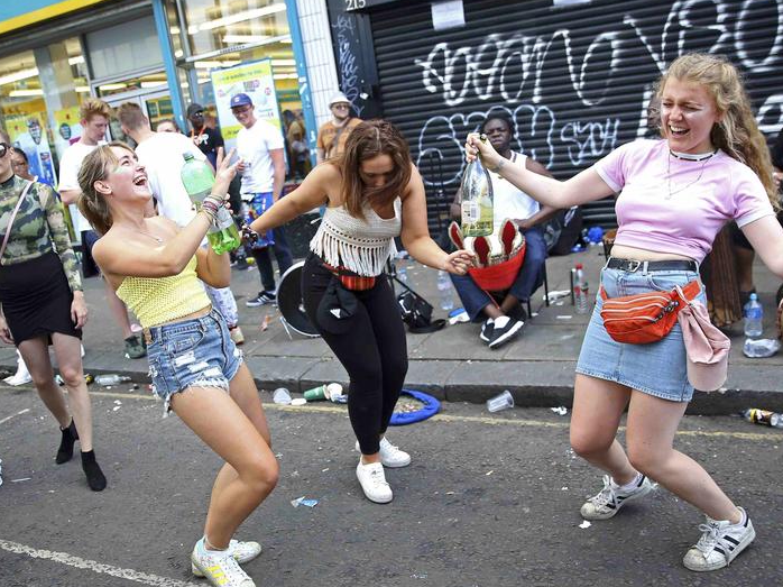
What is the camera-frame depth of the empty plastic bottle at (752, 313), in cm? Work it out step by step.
Edge pixels: (754, 293), (753, 338)
Physical size parallel to the image plane ≈ 31.3 cm
Size in the image = √((754 − 753)² + (338 − 293)²) = 45 px
Focal length ≈ 760 px
Depth = focal length × physical size / size in the image = 760 × 31.3 / 45 = 528.6 cm
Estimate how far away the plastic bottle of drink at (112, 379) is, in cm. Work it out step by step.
Edge pixels: (93, 380), (131, 380)
Physical size parallel to the image plane ≈ 36.0 cm
Size in the image = 131 − 93 = 38 px
Depth = focal length × physical size / size in the image = 760 × 36.0 / 38 = 720.0 cm
